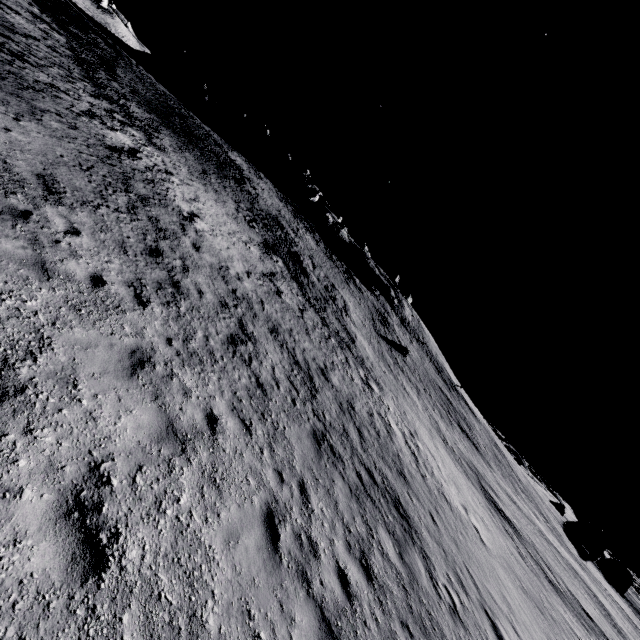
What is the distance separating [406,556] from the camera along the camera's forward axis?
8945 millimetres

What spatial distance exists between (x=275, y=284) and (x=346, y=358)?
6.76 meters

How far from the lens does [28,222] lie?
689 centimetres

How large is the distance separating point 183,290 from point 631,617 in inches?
3012

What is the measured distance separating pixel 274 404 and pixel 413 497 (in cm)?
767

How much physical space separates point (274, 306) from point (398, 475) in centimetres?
1007

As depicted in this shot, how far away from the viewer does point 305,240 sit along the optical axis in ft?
140

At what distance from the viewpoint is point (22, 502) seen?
3389mm

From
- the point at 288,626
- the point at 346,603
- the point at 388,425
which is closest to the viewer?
the point at 288,626

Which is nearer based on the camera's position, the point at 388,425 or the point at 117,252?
the point at 117,252

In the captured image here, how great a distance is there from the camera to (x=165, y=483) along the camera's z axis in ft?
15.9

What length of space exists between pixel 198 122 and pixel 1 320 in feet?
157

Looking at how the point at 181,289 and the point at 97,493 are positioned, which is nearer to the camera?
the point at 97,493

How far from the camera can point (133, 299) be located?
7871 mm

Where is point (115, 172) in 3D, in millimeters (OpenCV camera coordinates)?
(-8552, -6169, 13383)

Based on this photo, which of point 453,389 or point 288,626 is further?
point 453,389

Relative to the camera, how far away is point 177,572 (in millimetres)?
4062

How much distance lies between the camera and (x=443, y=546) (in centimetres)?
1157

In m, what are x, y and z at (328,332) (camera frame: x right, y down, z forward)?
(0.60, 0.88, 22.58)

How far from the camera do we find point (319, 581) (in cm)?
581

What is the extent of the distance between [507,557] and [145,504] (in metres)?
21.2

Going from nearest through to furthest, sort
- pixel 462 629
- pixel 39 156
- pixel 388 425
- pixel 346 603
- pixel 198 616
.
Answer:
pixel 198 616
pixel 346 603
pixel 462 629
pixel 39 156
pixel 388 425

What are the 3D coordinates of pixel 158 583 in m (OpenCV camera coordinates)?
(-1.92, 3.14, 3.81)
